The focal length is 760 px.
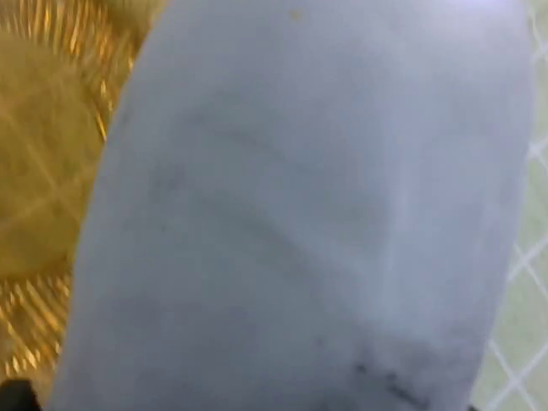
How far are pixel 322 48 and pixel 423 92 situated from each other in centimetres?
1.2

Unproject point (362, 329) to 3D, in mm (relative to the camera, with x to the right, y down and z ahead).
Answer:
(10, 14, 84)

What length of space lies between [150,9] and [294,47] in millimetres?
281

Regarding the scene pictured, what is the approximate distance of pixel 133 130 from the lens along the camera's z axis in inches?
3.37

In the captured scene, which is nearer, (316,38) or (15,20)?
(316,38)

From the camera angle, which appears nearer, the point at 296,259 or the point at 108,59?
the point at 296,259

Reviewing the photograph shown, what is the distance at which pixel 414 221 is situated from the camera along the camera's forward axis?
8.4 cm

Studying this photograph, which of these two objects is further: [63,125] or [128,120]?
[63,125]

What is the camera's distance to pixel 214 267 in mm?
83

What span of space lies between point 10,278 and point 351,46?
24.2cm

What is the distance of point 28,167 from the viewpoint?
30.9cm

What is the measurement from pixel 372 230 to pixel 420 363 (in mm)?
17

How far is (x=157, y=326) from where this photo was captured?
3.32 inches

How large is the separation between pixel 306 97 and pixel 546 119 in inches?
15.92

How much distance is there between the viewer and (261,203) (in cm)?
8.3

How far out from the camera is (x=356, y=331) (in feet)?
0.276

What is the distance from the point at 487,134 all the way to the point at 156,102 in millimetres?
37

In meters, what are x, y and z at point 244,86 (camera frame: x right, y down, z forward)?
(-0.003, -0.013, 0.082)

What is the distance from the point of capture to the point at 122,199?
0.085 meters

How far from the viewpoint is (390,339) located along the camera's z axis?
8.5cm

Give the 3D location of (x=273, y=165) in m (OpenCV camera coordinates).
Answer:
(0.000, -0.004, 0.082)
